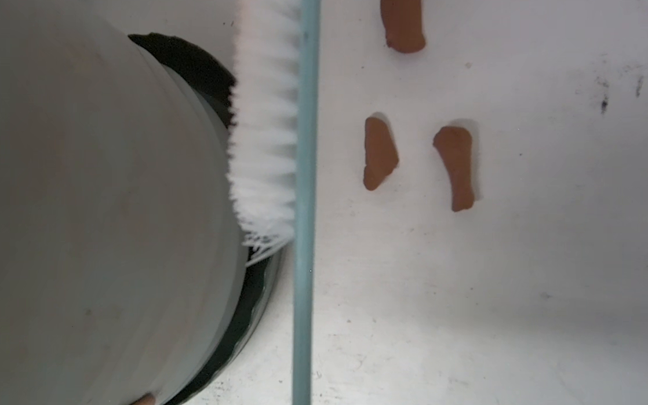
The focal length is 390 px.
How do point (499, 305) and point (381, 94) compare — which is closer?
point (499, 305)

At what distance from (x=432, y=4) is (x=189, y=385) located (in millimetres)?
220

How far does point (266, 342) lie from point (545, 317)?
137mm

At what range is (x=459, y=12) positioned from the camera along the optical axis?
211 millimetres

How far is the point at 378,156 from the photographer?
8.18 inches

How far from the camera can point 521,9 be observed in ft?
0.664

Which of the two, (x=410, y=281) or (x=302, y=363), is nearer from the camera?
(x=302, y=363)

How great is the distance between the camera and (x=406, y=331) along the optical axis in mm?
193

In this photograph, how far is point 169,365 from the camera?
153mm

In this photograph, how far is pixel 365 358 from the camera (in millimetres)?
196

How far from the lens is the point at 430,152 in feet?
0.668

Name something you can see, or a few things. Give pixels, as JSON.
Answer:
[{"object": "white-bristled brush", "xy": [267, 88]}]

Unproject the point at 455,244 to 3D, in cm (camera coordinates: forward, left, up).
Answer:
(19.3, -6.2, -2.0)

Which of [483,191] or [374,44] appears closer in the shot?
[483,191]

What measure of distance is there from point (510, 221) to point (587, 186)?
0.033m

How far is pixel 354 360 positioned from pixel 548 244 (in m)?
0.103

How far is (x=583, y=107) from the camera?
0.615 ft

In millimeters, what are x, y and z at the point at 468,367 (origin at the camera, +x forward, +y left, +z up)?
(183, -66, -72)
